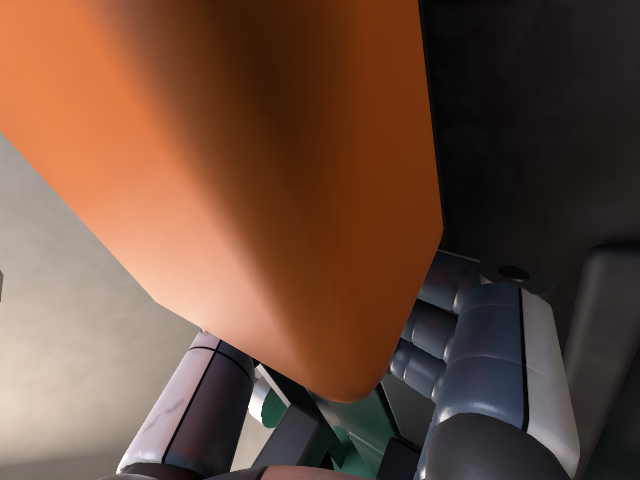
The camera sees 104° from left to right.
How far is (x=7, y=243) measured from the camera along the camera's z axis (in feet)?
6.818

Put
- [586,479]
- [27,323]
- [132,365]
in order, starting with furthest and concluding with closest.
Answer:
[132,365]
[27,323]
[586,479]

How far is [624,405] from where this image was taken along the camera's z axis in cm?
14.0

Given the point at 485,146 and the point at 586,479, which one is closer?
the point at 485,146

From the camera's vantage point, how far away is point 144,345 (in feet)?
9.461

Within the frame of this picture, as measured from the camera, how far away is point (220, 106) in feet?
0.059

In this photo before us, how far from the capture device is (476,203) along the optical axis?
4.74 inches

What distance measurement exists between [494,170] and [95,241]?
3337mm

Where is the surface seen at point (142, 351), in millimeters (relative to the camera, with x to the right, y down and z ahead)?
(-2035, 1278, 2871)

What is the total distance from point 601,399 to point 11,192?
3.372 metres

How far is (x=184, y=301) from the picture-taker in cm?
5.3

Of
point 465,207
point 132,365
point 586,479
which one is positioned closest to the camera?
point 465,207

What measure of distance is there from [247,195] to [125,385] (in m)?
3.831

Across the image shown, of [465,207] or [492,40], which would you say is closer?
[492,40]

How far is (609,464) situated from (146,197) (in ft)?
1.004

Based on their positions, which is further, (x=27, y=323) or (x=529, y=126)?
(x=27, y=323)

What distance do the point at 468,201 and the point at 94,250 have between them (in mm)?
3331

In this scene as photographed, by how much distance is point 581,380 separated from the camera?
13.1cm

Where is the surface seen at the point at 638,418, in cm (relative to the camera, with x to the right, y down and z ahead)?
(17.8, 10.0, 14.0)

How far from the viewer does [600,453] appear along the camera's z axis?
0.560ft

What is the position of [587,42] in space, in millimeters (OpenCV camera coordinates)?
(81, -60, 76)

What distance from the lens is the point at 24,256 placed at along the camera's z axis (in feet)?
7.063

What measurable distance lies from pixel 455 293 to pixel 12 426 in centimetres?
374.3
